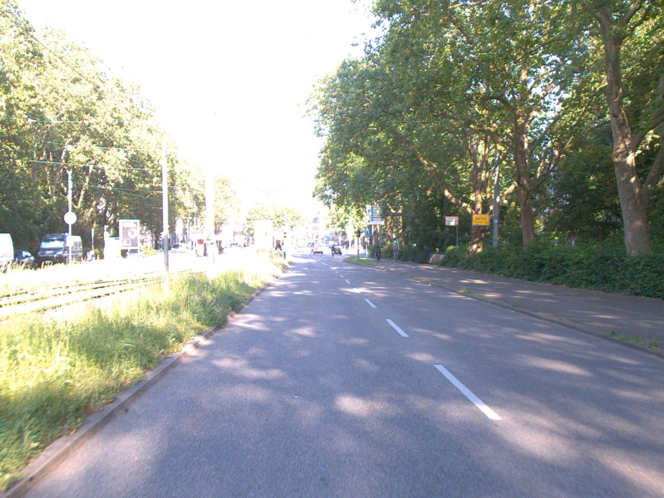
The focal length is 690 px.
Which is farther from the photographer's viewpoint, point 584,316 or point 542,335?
point 584,316

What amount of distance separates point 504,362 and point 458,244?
132 ft

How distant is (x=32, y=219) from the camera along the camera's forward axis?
6029 cm

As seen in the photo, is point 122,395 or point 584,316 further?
point 584,316

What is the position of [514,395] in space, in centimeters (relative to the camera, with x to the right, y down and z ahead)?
(193, 148, 735)

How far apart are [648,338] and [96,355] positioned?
8.92m

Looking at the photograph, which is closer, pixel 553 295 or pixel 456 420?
pixel 456 420

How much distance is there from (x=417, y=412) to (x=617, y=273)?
17.9 metres

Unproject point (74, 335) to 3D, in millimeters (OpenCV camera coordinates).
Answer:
(-2587, 832, 6959)

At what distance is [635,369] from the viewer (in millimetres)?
9118

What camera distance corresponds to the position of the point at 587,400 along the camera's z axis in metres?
7.11

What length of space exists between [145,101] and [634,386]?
248 ft

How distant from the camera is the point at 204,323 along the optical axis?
1235 centimetres

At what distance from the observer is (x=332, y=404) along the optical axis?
6.81 metres

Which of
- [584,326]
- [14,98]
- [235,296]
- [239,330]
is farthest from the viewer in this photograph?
[14,98]

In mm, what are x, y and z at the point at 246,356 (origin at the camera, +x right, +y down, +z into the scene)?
(-1191, 1419, 9588)

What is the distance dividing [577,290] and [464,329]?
10704 mm

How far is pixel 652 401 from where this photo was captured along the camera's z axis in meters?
7.22

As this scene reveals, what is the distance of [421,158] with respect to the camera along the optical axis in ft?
142

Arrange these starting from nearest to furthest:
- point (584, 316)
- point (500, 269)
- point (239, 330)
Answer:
point (239, 330)
point (584, 316)
point (500, 269)

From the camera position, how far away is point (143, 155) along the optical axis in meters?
74.0

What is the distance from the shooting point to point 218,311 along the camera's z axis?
13.0m

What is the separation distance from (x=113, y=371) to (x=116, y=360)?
101mm
